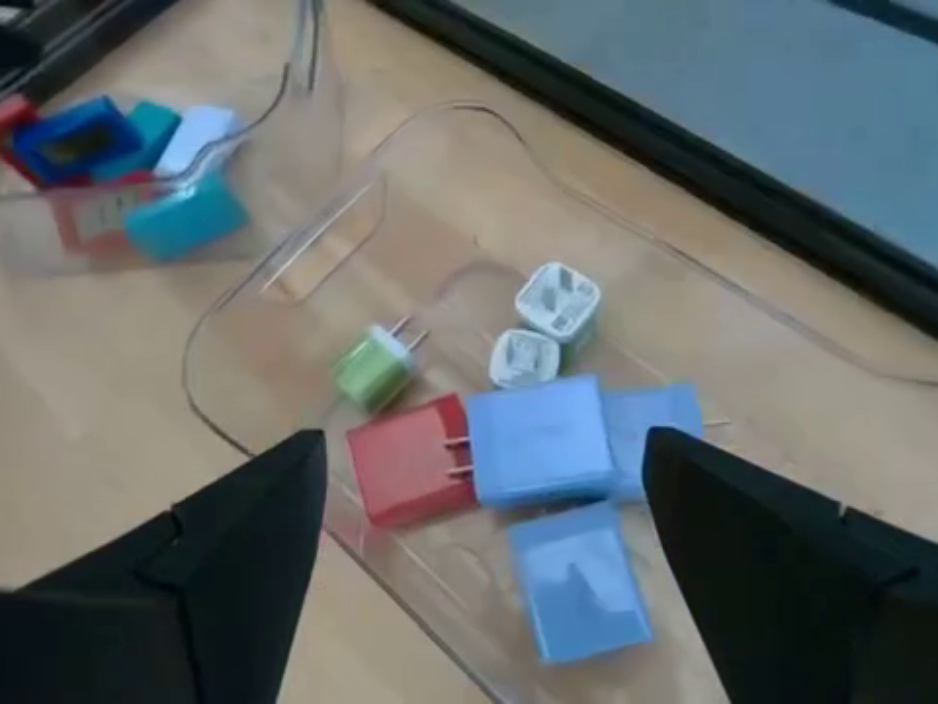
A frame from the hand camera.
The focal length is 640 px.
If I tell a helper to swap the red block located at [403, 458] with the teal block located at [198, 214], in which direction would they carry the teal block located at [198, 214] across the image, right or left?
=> right
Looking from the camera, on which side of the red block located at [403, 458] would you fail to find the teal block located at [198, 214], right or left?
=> right
